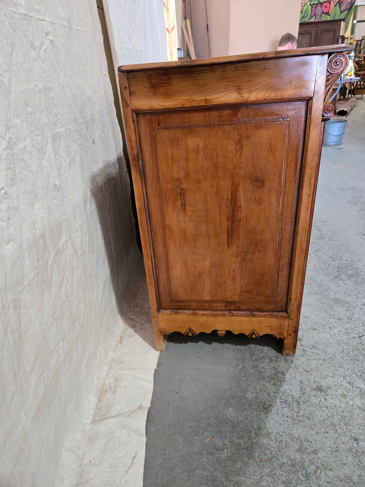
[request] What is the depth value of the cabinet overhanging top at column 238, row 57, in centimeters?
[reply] 106.4 cm
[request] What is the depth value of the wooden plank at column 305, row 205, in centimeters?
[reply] 124.1 cm
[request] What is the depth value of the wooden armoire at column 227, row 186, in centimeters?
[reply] 124.1 cm
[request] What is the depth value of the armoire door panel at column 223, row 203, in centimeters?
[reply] 126.8 cm
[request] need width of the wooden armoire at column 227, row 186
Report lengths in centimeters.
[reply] 56.4 cm
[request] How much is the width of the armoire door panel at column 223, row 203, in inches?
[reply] 18.6 in
